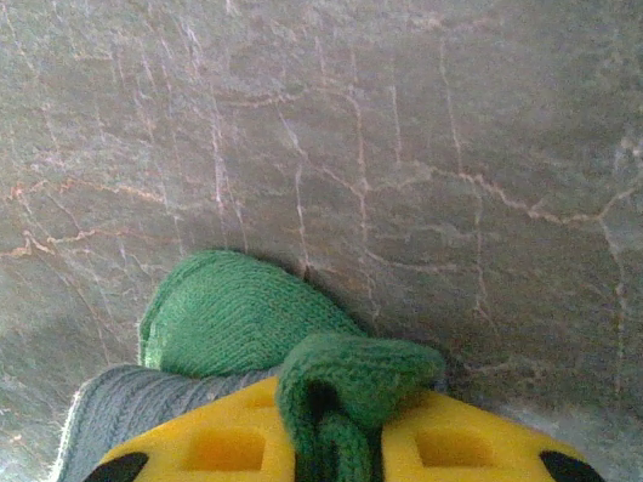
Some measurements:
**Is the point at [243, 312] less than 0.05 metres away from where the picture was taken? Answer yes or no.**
No

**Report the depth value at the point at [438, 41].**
0.073 metres

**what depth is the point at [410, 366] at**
0.075 metres

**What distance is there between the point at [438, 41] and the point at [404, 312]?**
0.052 metres

